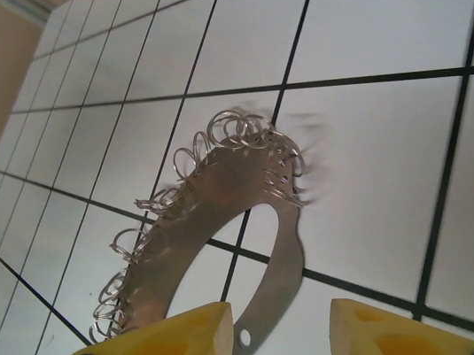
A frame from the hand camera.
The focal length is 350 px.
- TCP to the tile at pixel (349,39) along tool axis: 139 millimeters.
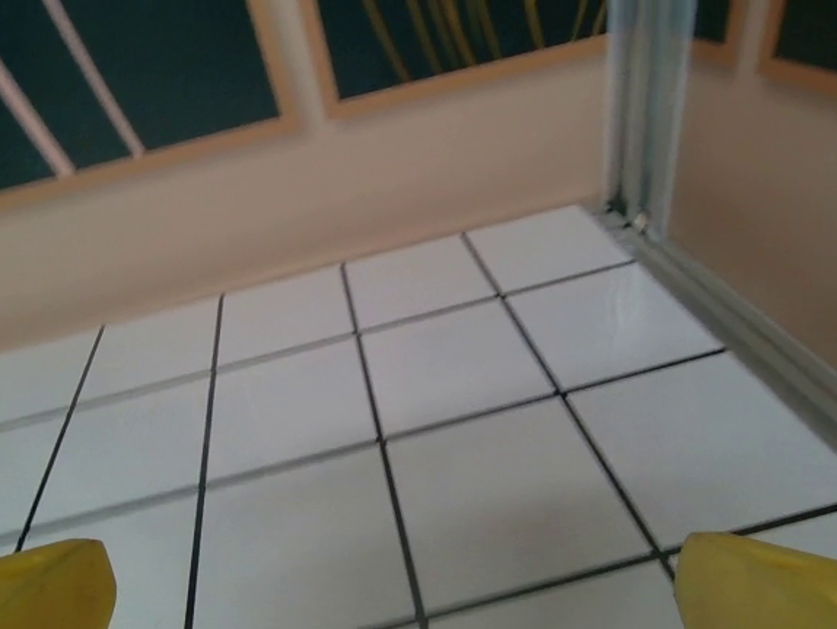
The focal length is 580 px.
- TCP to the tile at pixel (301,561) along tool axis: 126 millimeters.
